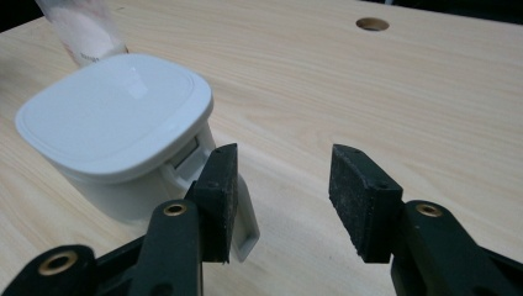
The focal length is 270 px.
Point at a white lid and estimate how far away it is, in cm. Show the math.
Location: (106, 122)
Opposite edges: (48, 157), (195, 74)
Apparent size = √((195 − 48)² + (157 − 74)²) = 169 px
Physical size ≈ 7.1 cm
Depth = focal length × physical size ÷ apparent size = 270 × 7.1 ÷ 169 = 11.3 cm
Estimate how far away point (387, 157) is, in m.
0.240
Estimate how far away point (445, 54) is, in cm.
34.6
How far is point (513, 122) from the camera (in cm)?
26.1
